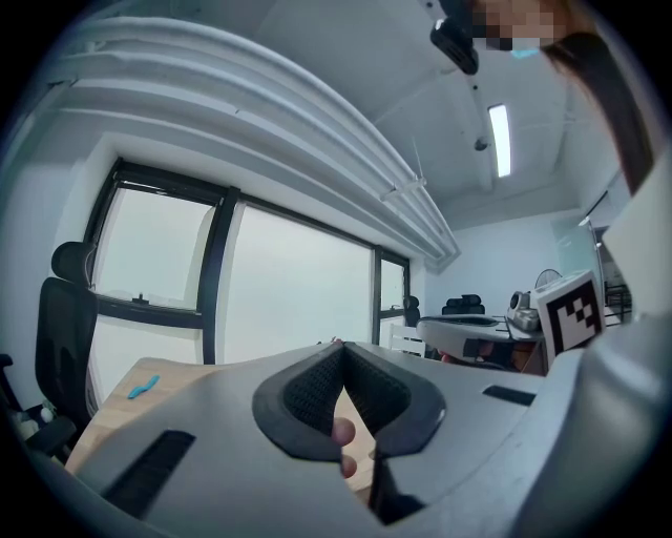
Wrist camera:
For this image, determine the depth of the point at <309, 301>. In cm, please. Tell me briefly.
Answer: The distance between the lens and the point at <309, 301> is 134.4 cm.
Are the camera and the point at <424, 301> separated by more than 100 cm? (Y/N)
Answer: Y
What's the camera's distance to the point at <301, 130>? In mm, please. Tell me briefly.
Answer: The z-distance from the camera to the point at <301, 130> is 705 mm.
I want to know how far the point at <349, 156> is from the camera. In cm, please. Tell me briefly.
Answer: The distance between the lens and the point at <349, 156> is 90.5 cm.
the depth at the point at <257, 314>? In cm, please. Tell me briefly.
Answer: The z-distance from the camera to the point at <257, 314> is 104.6 cm.
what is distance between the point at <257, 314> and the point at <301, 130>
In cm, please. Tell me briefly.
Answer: The 3D distance between the point at <257, 314> and the point at <301, 130> comes to 121.6 cm.
